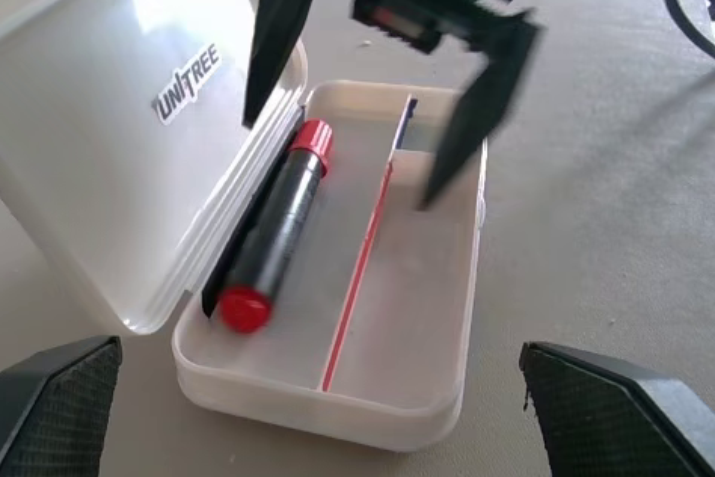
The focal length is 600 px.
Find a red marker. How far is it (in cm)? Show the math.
Position in the image: (273, 227)
Edge pixels: (255, 217), (299, 234)
Size in pixels = √((299 − 255)² + (234 − 217)²) = 47 px
Physical size ≈ 1.8 cm
Depth = focal length × physical size / size in pixels = 600 × 1.8 / 47 = 23.0 cm
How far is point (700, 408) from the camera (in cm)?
7.1
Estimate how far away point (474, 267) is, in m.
0.21
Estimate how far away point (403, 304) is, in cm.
20.6
